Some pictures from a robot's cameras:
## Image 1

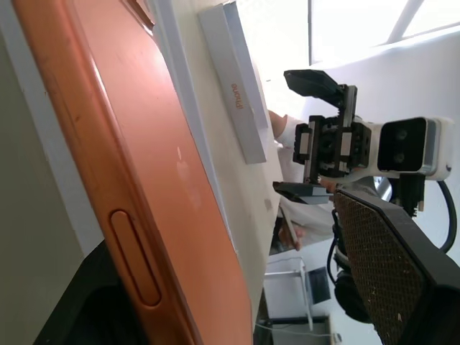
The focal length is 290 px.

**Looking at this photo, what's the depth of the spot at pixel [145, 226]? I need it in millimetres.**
55

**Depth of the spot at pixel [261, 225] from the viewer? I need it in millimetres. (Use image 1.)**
407

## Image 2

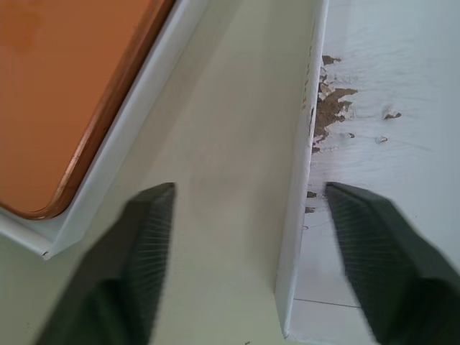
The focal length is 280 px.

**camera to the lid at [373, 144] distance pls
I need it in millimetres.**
115

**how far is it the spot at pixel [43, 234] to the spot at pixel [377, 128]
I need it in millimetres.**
136

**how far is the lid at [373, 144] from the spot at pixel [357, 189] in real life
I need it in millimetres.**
33

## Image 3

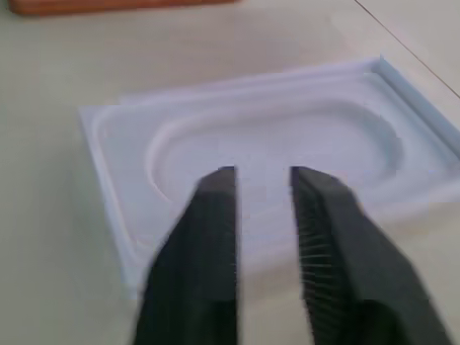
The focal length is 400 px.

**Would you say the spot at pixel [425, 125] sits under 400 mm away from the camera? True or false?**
true

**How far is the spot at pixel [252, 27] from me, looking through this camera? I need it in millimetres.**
285

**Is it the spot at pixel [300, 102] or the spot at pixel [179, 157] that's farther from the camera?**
spot at pixel [300, 102]

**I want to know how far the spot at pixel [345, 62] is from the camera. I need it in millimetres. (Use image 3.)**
266

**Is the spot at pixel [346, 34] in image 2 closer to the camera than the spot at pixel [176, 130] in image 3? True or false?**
true

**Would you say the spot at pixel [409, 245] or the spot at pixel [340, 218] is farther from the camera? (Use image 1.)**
spot at pixel [340, 218]

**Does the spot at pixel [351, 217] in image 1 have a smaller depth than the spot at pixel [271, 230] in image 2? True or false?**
true

